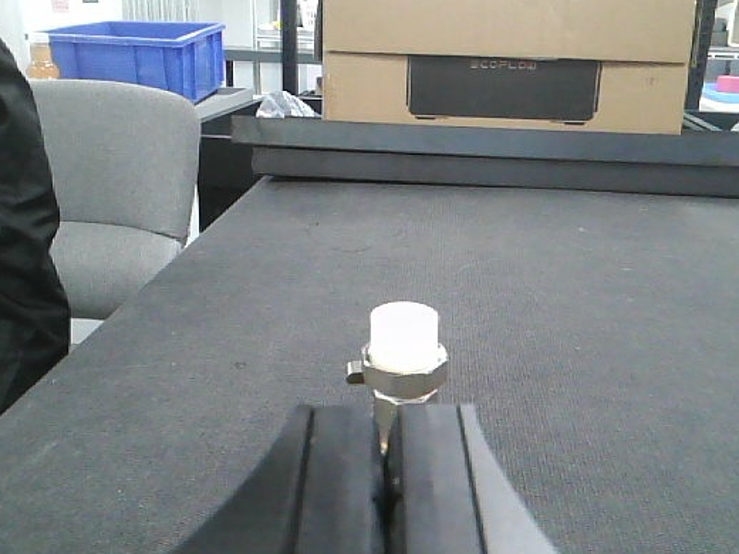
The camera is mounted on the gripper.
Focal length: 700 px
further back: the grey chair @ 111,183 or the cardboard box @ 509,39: The grey chair
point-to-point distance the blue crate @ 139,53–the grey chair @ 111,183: 55.0 cm
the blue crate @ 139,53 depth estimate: 178.6 cm
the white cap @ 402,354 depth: 35.2 cm
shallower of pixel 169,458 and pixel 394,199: Pixel 169,458
